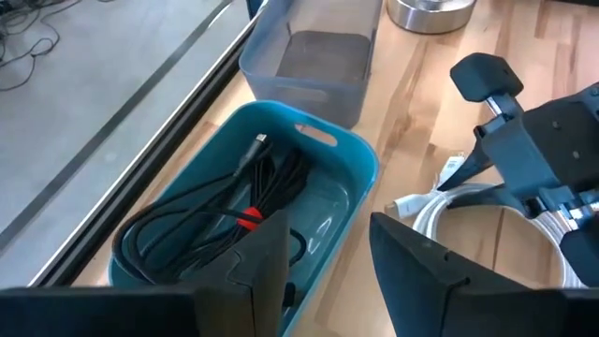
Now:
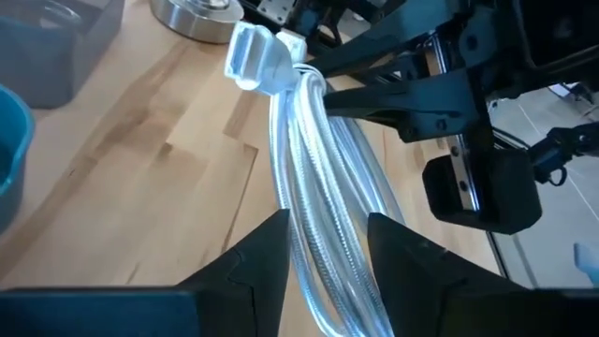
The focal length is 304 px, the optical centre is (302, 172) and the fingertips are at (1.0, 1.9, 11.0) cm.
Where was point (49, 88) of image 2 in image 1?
[350, 117]
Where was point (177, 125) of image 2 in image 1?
[435, 125]
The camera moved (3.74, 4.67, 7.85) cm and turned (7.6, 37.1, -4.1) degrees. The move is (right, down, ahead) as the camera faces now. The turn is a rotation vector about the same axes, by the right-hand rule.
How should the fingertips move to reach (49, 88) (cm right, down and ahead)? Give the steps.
In image 1: (350, 117)
Lens distortion: small
Without the rotation = (350, 117) rotated by (-7.6, -37.1, 4.1) degrees = (143, 152)
Shift in x = 143 - 49 = 94 px
Pixels from centre = 143 - 302 = -159 px
Depth = (focal length * move right - pixels from centre * move ahead) / shift = (304 * 3.74 - (-159) * 7.85) / 94 = (1136.96 - (-1248.15)) / 94 = 2385.11 / 94 = 25.4 cm
Right of the camera ≈ -21.4 cm
Down from the camera ≈ -7.1 cm
From the fingertips = (right, down, depth) - fingertips = (-21.4, -7.1, 25.4) - (1.0, 1.9, 11.0) = (-22.4, -9.0, 14.4) cm
Would closing now pinch that exact spot? no
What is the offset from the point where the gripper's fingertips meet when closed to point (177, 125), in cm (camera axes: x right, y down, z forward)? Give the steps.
In image 1: (435, 125)
Lens distortion: small
Without the rotation = (435, 125) rotated by (-7.6, -37.1, 4.1) degrees = (230, 171)
Shift in x = 230 - 177 = 53 px
Pixels from centre = 230 - 302 = -72 px
Depth = (focal length * move right - pixels from centre * move ahead) / shift = (304 * 3.74 - (-72) * 7.85) / 53 = (1136.96 - (-565.2)) / 53 = 1702.16 / 53 = 32.1 cm
Right of the camera = (x - centre x) * depth / focal length = (177 - 302) * 32.1 / 304 = -13.2 cm
Down from the camera = (y - centre y) * depth / focal length = (125 - 172) * 32.1 / 304 = -5.0 cm
From the fingertips = (right, down, depth) - fingertips = (-13.2, -5.0, 32.1) - (1.0, 1.9, 11.0) = (-14.2, -6.9, 21.1) cm
Would closing now pinch that exact spot? no
